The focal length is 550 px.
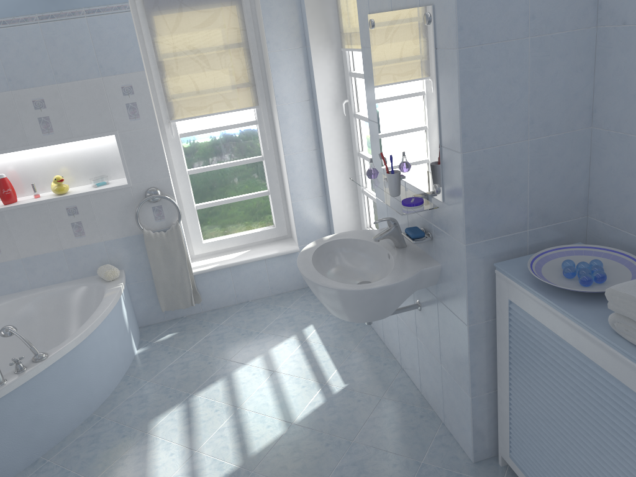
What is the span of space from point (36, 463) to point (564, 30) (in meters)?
2.93

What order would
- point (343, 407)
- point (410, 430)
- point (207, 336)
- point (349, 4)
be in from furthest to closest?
point (207, 336), point (349, 4), point (343, 407), point (410, 430)

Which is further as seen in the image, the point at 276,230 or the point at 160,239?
the point at 276,230

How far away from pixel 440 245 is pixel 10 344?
2749mm

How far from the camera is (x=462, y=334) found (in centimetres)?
214

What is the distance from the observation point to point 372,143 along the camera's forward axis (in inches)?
106

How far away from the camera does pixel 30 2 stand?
3.06m

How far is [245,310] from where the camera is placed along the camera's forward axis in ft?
12.7

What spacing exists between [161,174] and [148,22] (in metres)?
0.93

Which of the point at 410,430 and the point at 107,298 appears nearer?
the point at 410,430

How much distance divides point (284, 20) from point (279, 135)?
2.36ft

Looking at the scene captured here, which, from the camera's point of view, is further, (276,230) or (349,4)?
(276,230)

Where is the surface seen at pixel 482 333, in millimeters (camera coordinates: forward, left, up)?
(2108, -629, -365)

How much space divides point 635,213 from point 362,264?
1135 mm

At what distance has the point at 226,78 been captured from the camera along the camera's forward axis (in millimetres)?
3617

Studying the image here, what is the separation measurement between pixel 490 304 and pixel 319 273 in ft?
2.25

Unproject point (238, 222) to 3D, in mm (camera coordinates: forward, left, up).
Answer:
(3992, 574, 115)

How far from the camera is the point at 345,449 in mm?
2490

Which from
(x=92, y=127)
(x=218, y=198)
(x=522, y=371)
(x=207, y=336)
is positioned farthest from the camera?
(x=218, y=198)

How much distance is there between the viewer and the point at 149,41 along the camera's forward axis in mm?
3445

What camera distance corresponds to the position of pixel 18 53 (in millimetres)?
3121

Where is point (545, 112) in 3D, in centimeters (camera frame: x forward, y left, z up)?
(187, -77, 43)

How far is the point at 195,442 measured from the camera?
2.67 meters
